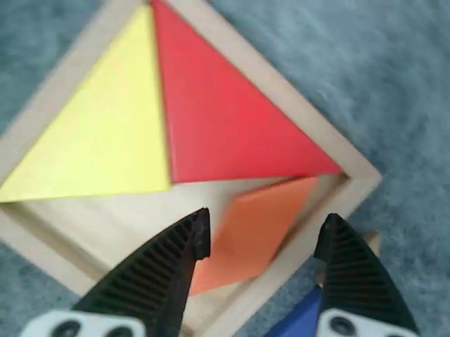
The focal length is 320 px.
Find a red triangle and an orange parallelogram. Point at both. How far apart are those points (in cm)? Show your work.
Red triangle: at (219, 119), depth: about 12.2 cm
Orange parallelogram: at (254, 230), depth: about 13.1 cm
Offset in the image plane: about 4.7 cm
Depth offset = 13.1 - 12.2 = 0.9 cm
Straight-line distance = sqrt(offset in the image plane^2 + depth offset^2) = sqrt(4.7^2 + 0.9^2) = 4.8 cm
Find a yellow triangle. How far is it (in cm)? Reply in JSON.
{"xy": [106, 147], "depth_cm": 12.2}
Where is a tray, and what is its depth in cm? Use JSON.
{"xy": [360, 184], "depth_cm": 13.1}
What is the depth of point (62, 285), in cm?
13.9
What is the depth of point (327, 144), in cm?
12.7
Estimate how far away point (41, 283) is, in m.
0.138
